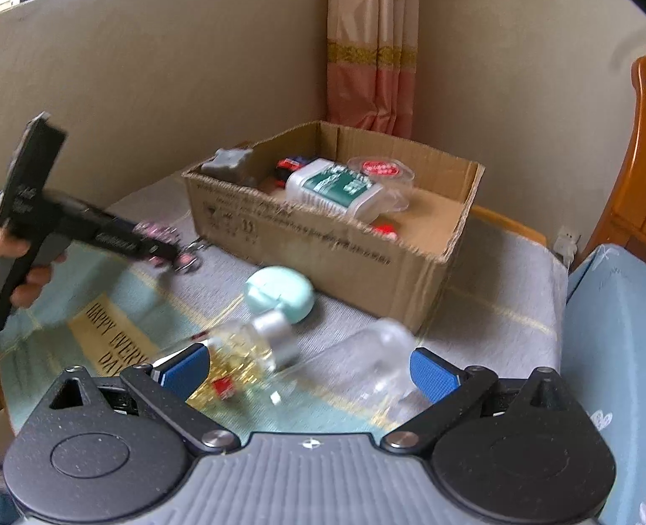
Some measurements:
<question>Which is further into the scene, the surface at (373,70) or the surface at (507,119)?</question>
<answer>the surface at (507,119)</answer>
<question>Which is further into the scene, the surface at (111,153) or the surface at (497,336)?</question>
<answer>the surface at (111,153)</answer>
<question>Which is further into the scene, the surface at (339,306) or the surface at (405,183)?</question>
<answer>the surface at (405,183)</answer>
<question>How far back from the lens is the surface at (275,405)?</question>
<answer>approx. 193 millimetres</answer>
